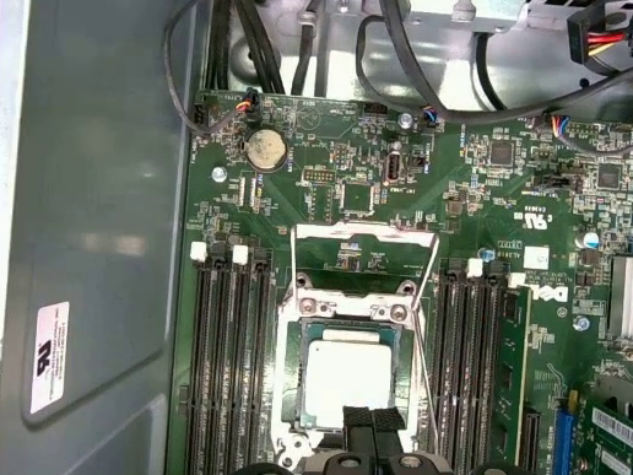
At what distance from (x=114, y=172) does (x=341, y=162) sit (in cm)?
11.4

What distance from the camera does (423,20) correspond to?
17.7cm

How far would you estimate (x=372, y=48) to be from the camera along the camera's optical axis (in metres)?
0.27

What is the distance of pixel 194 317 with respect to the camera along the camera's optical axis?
0.25 m

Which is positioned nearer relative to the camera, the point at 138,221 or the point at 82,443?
the point at 82,443

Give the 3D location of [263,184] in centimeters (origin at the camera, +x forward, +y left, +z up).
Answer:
(25.4, 2.7, 2.7)

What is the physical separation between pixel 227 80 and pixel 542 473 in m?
0.27

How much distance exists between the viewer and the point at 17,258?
128 mm

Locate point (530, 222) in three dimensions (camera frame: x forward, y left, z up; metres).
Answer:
(0.248, -0.112, 0.008)

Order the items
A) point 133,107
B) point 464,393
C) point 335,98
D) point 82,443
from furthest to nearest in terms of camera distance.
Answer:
point 335,98 → point 464,393 → point 133,107 → point 82,443

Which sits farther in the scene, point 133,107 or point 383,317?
point 383,317

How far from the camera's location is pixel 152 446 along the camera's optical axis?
24.9 centimetres

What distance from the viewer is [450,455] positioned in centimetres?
24.6

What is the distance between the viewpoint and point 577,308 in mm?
247

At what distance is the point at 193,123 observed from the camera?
23.0 centimetres

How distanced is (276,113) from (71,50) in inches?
4.74

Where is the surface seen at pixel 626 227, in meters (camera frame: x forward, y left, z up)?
(0.246, -0.164, 0.005)

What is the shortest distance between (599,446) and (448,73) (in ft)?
0.66

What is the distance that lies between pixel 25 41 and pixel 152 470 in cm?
21.5

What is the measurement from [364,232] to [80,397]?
0.480ft

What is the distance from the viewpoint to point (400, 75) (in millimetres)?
265

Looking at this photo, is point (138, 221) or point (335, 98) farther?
point (335, 98)

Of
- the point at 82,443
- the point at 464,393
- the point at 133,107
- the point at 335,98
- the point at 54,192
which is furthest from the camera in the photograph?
the point at 335,98
